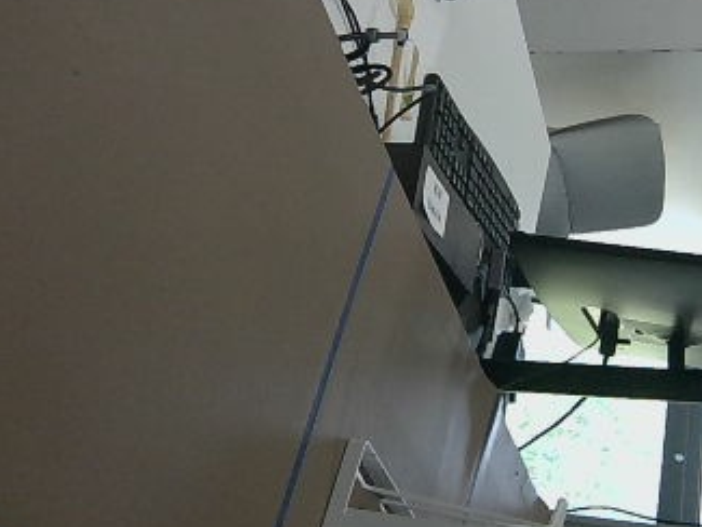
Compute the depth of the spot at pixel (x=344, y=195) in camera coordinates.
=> I'd say 28.7 inches.
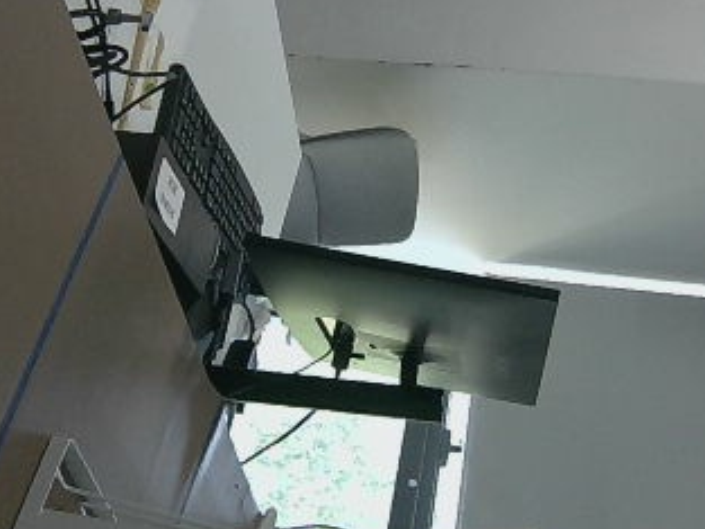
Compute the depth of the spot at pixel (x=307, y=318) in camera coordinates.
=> I'd say 48.9 inches.
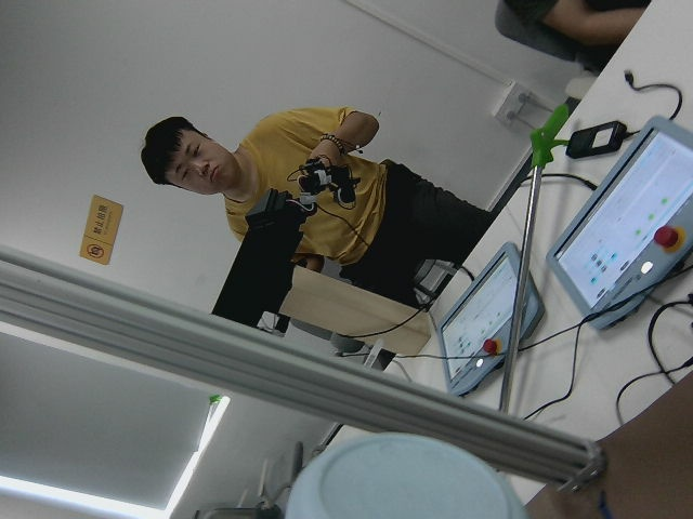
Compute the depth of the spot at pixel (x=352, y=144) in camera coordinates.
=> I'd say 61.7 inches.
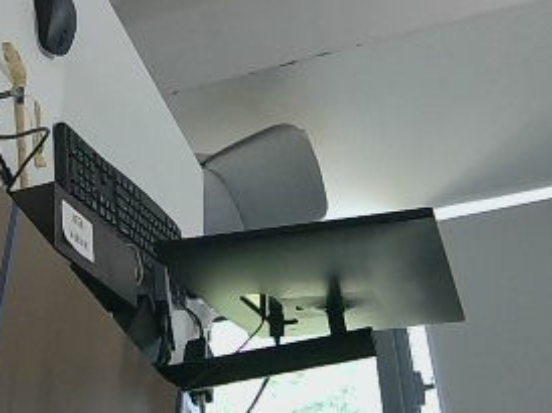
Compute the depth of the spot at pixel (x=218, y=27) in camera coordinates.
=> I'd say 100.4 inches.
